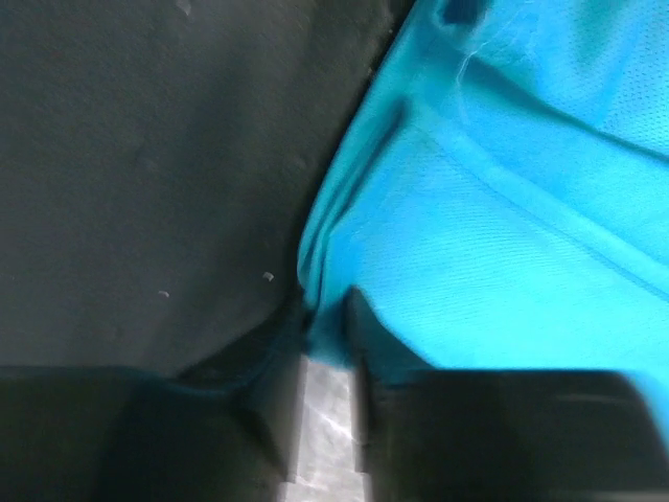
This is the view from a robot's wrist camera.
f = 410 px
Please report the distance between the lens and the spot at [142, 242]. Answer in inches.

The depth is 5.1 inches.

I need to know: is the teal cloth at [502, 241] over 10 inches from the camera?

No

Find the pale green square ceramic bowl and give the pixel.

I don't see any pale green square ceramic bowl in this image.

